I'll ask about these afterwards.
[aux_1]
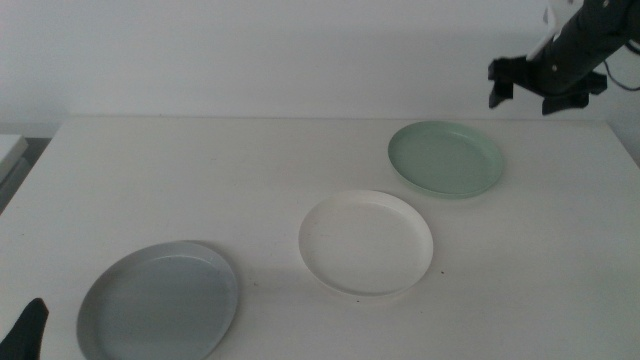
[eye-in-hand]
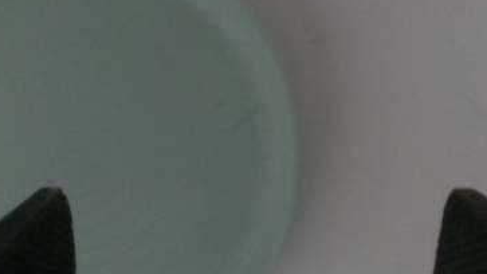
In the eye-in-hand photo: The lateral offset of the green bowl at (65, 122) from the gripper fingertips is 2.9 in to the left.
